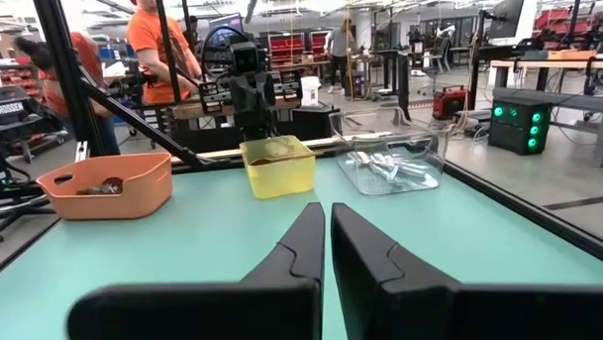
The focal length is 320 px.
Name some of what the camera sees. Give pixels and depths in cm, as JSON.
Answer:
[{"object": "orange shirt", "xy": [157, 43], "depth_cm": 195.6}]

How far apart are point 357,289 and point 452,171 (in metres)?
0.60

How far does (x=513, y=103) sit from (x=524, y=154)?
1.633ft

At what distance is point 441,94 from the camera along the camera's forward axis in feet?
14.56

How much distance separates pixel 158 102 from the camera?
6.877 feet

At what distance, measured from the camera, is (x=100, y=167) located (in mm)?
632

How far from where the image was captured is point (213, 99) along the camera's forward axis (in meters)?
0.57

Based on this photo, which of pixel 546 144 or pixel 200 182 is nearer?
pixel 200 182

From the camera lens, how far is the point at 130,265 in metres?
0.42

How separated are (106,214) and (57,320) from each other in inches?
9.34

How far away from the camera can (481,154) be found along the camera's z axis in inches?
126.24

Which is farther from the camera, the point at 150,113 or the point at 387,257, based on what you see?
the point at 150,113

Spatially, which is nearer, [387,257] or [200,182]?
[387,257]

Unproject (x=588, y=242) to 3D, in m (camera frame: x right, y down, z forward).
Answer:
(0.332, 0.084, 0.376)

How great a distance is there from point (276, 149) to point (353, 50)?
15.257 ft

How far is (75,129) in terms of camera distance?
671mm

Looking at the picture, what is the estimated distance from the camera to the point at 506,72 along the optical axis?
3.50 metres

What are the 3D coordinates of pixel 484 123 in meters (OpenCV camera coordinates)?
(2.091, -0.532, 3.701)
